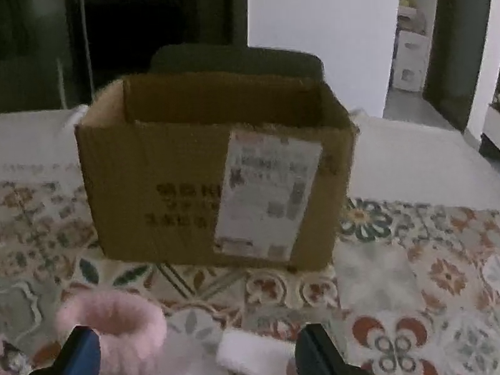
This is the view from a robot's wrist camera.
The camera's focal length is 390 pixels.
How far are the cardboard box @ (199, 167) and the small pink roll @ (130, 325) from each other? No need to be exact.
About 5 inches
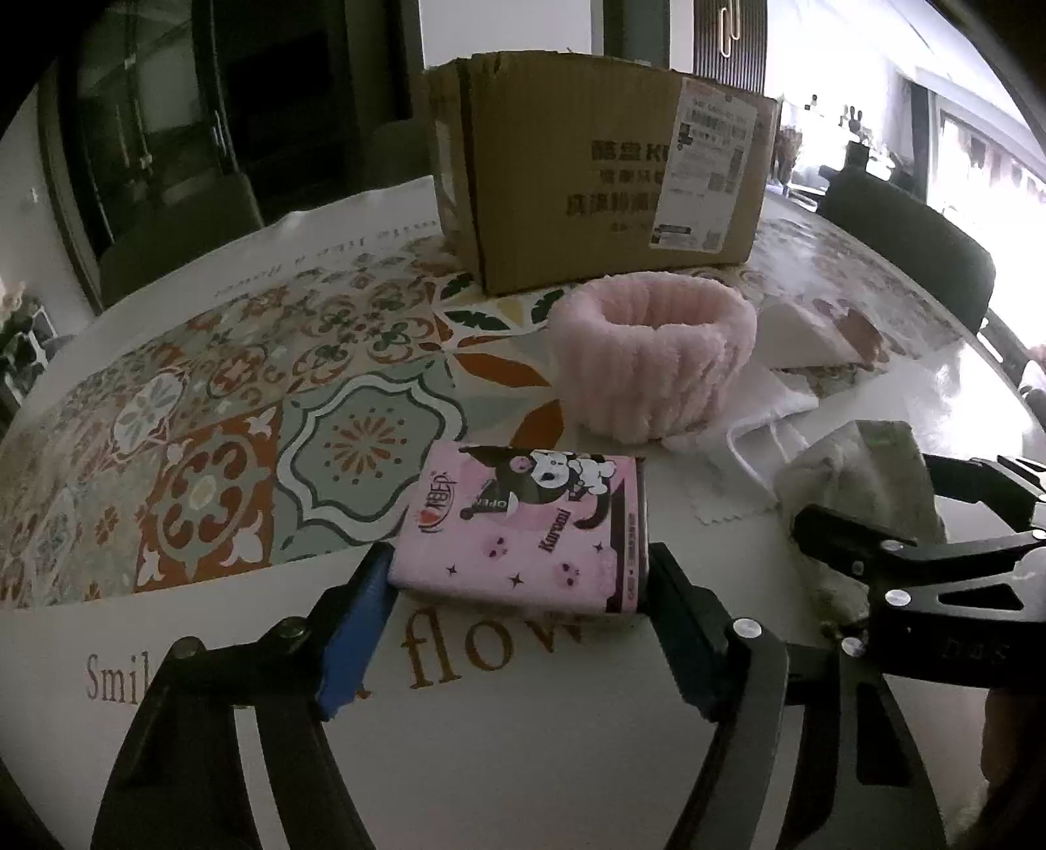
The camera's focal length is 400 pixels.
How far are the pink tissue pack @ (506, 526) and the box @ (557, 154) from each other? No need to be exact.
About 8 inches
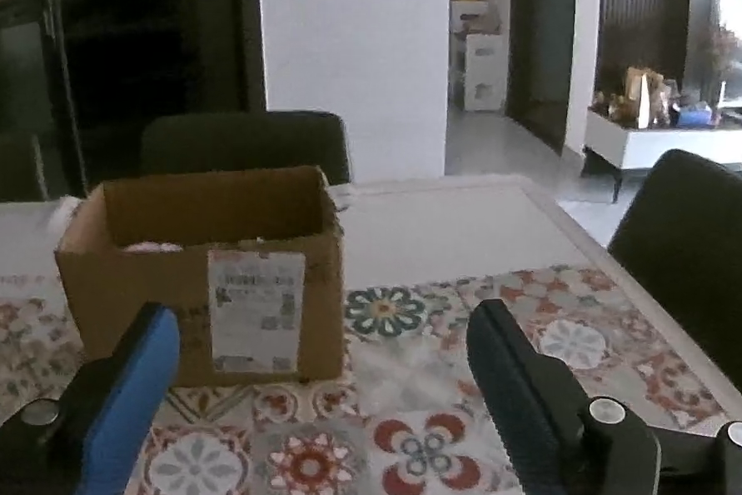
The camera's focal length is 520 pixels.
How far are the cardboard box @ (273, 216) and the box label @ (255, 291) from each other? No need to be exact.
About 6 inches
